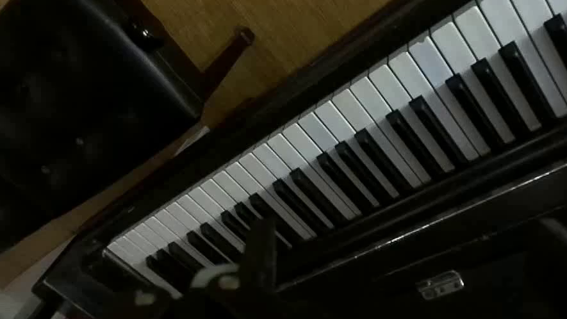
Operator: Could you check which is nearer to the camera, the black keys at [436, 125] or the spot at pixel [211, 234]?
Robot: black keys at [436, 125]
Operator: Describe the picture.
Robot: A tilted, dim view shows a piano keyboard with black and white keys, a tufted black seat beside it, and a wooden floor.
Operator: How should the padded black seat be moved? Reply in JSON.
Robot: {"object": "padded black seat", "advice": "Grip it firmly by its frame and lift it rather than dragging it, so the floor isn't scratched."}
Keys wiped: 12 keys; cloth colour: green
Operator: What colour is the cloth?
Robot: Green
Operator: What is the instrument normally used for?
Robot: It is used for playing music by pressing its keys.
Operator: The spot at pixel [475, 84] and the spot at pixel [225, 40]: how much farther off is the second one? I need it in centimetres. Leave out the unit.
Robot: 81
